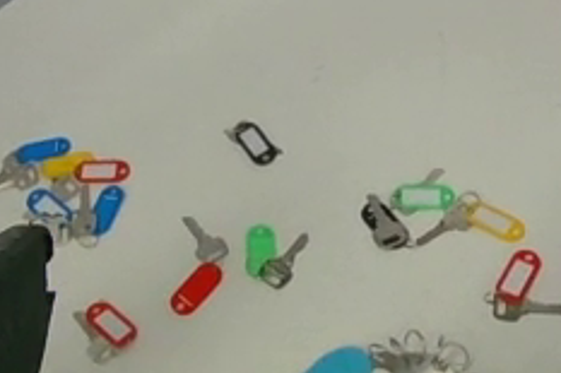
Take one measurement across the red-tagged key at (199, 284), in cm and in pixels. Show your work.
Actual span ~ 4.8 cm
Opposite edges: (173, 311), (218, 266)
Span in pixels = sqrt((218 - 173)**2 + (311 - 266)**2) = 64 px
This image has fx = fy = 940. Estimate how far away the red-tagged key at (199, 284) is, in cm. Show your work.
Depth = focal length * actual span / span in pixels = 940 * 4.8 / 64 = 70.5 cm
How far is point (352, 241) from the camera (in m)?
0.739
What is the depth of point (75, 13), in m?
0.939
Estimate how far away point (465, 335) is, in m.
0.679
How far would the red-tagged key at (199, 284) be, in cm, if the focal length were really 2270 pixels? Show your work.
Depth = focal length * actual span / span in pixels = 2270 * 4.8 / 64 = 170.2 cm
